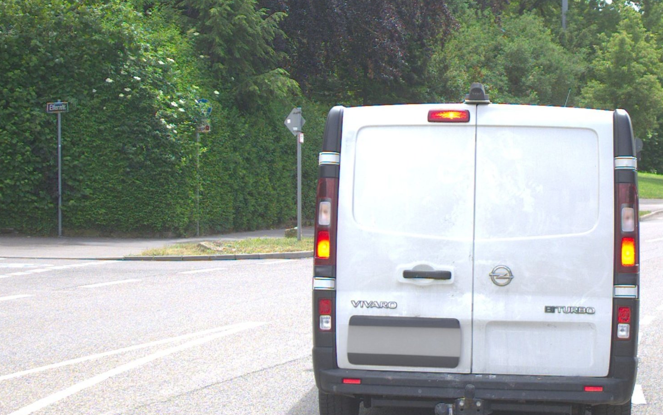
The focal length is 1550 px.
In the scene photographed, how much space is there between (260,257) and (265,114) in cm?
968

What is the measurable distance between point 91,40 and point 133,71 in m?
1.20

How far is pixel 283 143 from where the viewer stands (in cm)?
3770

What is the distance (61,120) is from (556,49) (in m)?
26.6

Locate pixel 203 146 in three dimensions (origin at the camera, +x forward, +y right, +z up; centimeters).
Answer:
(3389, -281, 132)

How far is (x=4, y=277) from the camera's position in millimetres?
22971

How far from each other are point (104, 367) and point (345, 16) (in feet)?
89.1

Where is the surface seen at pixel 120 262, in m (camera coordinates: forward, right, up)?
(26.45, -3.62, -0.94)

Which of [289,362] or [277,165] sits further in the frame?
[277,165]

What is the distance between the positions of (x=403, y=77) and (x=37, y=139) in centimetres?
1218

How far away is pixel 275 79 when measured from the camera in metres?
36.1

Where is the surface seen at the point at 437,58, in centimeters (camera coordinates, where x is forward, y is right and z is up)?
(4911, 338, 469)

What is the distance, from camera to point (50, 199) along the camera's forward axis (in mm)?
32290

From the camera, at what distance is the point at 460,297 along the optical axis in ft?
27.2

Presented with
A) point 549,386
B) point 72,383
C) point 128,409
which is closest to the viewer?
point 549,386

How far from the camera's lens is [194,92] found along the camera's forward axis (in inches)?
1332

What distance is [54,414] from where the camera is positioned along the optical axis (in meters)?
9.57

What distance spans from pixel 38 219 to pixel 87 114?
2.42 m

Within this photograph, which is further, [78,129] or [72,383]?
[78,129]

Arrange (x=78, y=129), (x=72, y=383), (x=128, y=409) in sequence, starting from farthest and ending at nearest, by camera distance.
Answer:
(x=78, y=129)
(x=72, y=383)
(x=128, y=409)

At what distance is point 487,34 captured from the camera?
51.7 m

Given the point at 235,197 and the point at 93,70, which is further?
the point at 235,197

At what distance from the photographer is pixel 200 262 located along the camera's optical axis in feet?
88.6
